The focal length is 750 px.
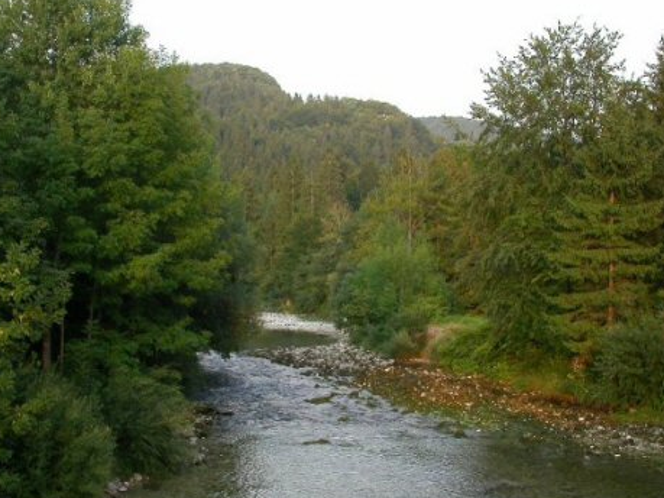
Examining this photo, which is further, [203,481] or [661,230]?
[661,230]

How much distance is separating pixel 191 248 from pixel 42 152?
22.0 feet

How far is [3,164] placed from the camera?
1728 centimetres

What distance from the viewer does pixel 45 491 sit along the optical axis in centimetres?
1512

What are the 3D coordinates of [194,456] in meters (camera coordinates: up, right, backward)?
(-5.79, -3.83, -20.85)

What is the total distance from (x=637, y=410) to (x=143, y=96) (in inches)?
803

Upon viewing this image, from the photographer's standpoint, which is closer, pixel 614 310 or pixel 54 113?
pixel 54 113

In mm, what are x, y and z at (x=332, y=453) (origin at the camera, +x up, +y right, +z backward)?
(-6062, 1, -22098)

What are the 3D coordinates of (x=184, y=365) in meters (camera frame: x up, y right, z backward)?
(-4.63, -5.86, -29.80)

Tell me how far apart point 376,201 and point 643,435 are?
42921 mm

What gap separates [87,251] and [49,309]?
4849 millimetres

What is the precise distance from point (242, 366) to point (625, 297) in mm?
19789

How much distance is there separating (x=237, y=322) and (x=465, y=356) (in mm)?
12616

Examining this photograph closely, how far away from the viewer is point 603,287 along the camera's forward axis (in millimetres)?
30668

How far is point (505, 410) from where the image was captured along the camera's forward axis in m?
29.0

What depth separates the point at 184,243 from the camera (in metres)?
23.9

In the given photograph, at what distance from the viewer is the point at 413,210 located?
6257cm

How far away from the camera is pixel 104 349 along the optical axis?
74.0ft

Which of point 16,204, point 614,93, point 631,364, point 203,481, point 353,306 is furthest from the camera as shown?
point 353,306

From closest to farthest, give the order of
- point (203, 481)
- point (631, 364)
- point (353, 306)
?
point (203, 481), point (631, 364), point (353, 306)

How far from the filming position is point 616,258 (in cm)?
2934

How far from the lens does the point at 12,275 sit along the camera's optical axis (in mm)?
14408

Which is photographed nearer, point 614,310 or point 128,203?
point 128,203
